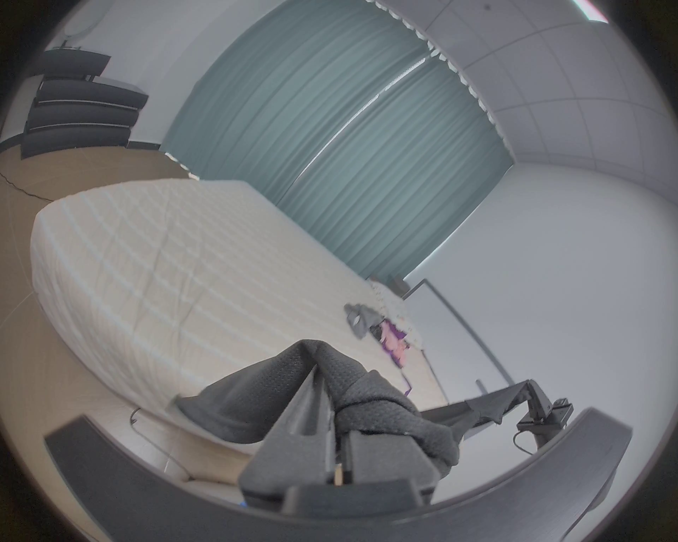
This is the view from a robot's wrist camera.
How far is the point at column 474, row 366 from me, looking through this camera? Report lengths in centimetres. I'd estimate 98.4 centimetres.
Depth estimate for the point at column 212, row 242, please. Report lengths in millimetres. 576 millimetres.
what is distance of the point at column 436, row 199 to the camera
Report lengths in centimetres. It's roughly 182.5 centimetres from the lens.
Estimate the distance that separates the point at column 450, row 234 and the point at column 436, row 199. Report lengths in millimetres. It's about 483 millimetres.
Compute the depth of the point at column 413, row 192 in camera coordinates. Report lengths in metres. Around 1.779 metres.
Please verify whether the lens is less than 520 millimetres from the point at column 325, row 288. No.
